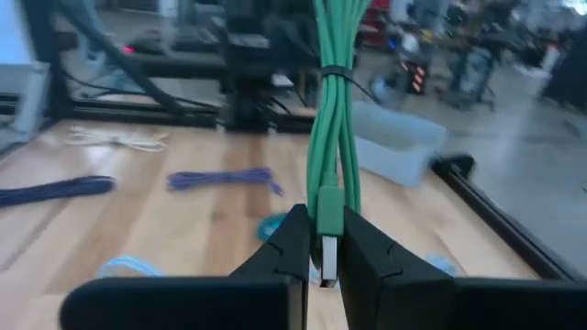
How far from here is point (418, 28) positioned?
451.9 centimetres

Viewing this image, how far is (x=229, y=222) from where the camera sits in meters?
0.38

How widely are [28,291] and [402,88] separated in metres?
4.50

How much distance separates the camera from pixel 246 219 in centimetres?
39.2

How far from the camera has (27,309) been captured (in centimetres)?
25.5

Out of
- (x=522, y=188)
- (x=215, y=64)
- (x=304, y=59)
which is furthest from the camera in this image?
(x=522, y=188)

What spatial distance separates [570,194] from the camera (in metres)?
2.53

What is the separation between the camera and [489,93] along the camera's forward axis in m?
5.04

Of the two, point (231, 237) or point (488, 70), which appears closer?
point (231, 237)

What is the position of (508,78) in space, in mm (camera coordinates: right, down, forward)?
(3961, -1634, 5491)

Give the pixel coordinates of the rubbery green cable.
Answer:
[334,101]

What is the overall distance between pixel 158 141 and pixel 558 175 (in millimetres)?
3604

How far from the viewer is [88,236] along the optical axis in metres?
0.33

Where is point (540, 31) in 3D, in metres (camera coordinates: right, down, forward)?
(4.108, -2.253, 4.965)

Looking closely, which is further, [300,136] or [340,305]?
[300,136]

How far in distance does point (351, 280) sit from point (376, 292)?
0.02 meters

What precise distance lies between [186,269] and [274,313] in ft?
1.01

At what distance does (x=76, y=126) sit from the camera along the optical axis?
56.0 centimetres
